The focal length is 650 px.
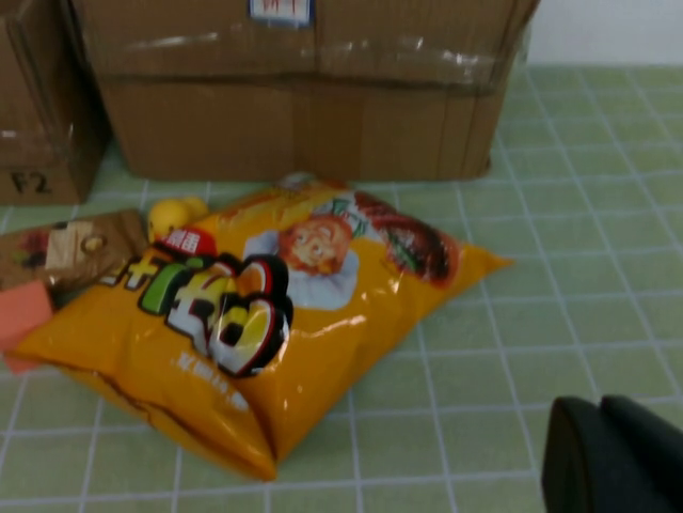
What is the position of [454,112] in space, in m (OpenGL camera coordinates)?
(0.082, 0.113, -0.465)

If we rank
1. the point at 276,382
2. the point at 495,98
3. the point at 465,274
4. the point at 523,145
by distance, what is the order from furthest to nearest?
the point at 523,145 → the point at 495,98 → the point at 465,274 → the point at 276,382

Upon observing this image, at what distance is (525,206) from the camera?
0.50m

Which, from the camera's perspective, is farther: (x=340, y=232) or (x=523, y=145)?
(x=523, y=145)

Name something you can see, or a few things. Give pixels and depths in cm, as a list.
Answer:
- orange bag [256,320]: 33.6 cm

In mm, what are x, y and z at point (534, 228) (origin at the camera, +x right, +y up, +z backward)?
(146, 32, -487)

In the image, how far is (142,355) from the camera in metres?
0.32

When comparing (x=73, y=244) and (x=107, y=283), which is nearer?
(x=107, y=283)

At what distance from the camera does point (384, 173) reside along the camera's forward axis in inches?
20.14

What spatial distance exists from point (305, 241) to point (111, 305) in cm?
10.8

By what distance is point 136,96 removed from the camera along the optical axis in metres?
0.45

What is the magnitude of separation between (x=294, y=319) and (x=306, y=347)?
0.02 meters

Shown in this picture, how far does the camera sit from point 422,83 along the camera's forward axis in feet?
1.44

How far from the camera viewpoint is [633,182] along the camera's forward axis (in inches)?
20.63

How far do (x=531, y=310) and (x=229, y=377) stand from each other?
21.4cm

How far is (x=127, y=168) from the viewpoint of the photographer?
52.2 cm

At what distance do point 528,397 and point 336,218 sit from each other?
156 mm

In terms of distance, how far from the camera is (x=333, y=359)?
34.1 centimetres
